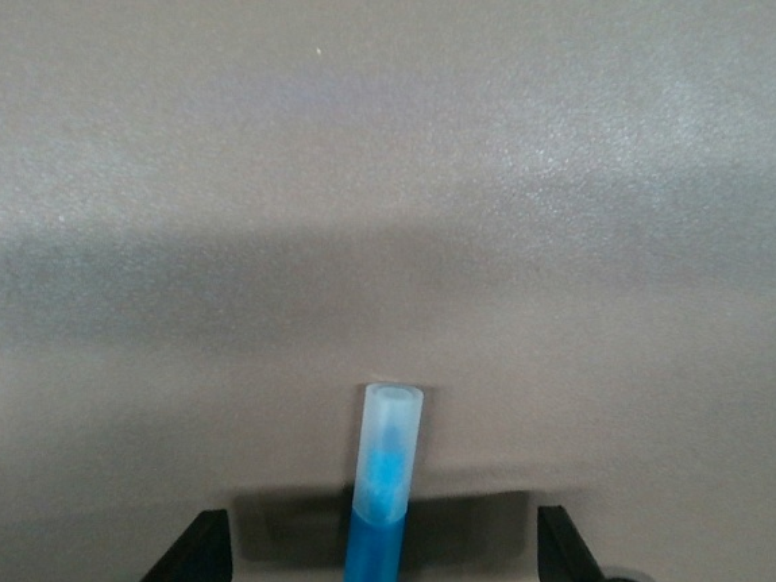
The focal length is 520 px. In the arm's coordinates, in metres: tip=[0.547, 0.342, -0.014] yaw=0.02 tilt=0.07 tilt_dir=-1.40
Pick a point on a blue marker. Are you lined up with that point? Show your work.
Blue marker: at (393, 405)
Where the gripper would land: (384, 516)
Offset right in the image ≈ 0.005 m
Offset up in the image ≈ 0.042 m
Image right, in the arm's axes = (cos(yaw), sin(yaw)) = (cos(0.02), sin(0.02)) = (1.000, 0.020)
Image up, in the arm's axes = (-sin(yaw), cos(yaw)) = (-0.020, 1.000)
Move = offset right × image right + offset up × image up = 0.005 × (1.000, 0.020) + 0.042 × (-0.020, 1.000) = (0.004, 0.042) m
New position = tip + move = (0.547, 0.342) + (0.004, 0.042) = (0.551, 0.384) m
Distance to move = √(0.004² + 0.042²) = 0.042 m
Lined up (within 0.02 m)? 0.042 ≥ 0.02, so no
